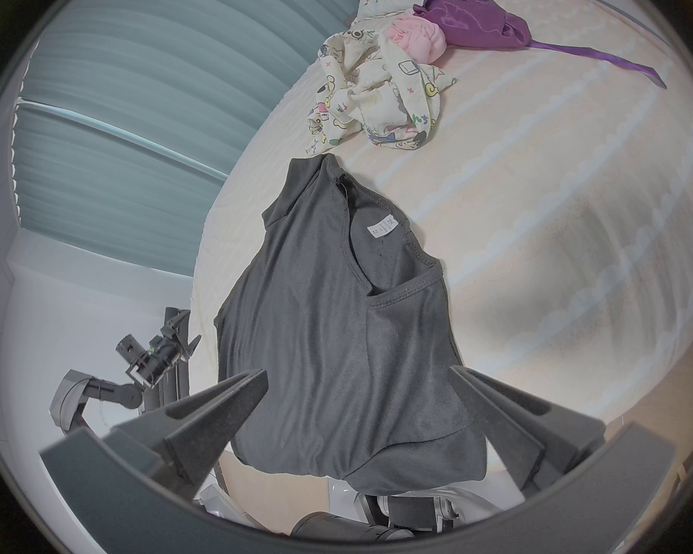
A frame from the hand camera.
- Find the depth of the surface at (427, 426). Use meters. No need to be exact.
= 0.13
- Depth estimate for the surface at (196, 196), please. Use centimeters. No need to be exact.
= 140
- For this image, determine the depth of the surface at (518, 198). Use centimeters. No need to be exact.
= 13
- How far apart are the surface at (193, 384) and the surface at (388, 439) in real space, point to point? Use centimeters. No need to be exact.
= 99
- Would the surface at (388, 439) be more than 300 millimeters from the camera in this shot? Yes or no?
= No.
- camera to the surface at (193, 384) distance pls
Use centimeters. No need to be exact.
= 71
